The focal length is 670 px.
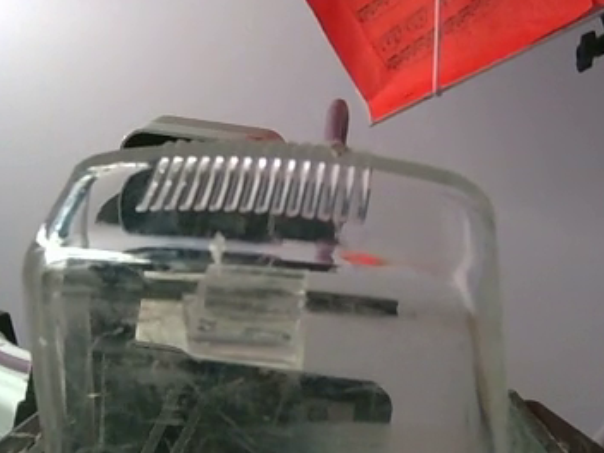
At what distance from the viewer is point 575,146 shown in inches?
29.60

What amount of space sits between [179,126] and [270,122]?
1.838 ft

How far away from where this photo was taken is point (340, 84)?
2.420ft

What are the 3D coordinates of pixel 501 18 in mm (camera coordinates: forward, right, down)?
(477, 143, -149)

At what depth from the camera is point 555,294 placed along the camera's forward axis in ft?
2.487

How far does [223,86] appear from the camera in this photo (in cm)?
73.5

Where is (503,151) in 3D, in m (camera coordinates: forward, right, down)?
(0.742, 0.222, -0.082)

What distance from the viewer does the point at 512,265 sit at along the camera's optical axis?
751 mm

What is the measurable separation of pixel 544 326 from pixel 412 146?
0.827ft

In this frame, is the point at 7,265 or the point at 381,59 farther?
the point at 7,265

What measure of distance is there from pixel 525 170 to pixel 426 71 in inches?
11.56

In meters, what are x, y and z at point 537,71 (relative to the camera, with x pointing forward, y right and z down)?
(0.740, 0.260, -0.171)

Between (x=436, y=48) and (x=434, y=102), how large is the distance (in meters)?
0.237

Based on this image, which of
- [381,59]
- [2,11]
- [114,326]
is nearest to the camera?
[114,326]

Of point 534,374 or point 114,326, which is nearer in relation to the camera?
point 114,326

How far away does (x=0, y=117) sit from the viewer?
72.8cm

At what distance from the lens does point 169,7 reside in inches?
28.71

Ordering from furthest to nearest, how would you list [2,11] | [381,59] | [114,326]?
[2,11], [381,59], [114,326]

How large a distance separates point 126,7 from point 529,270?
532mm

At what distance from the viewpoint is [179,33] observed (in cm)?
73.1

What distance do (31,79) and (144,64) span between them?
12.6 cm

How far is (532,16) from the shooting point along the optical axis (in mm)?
467
